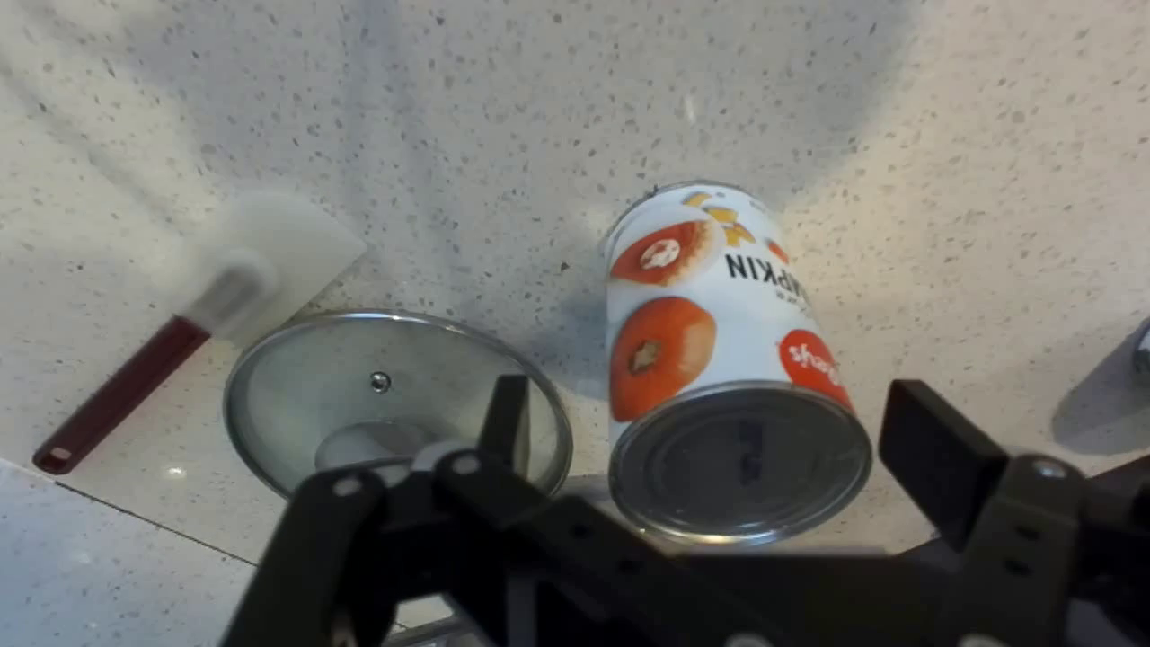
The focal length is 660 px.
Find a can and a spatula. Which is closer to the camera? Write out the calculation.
Can: at (732, 332), depth ~ 18.1 cm
Spatula: at (127, 392), depth ~ 32.2 cm
Comparison: 18.1 < 32.2
Answer: can
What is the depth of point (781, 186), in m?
0.255
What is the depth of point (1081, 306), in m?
0.289
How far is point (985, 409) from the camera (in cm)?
33.5
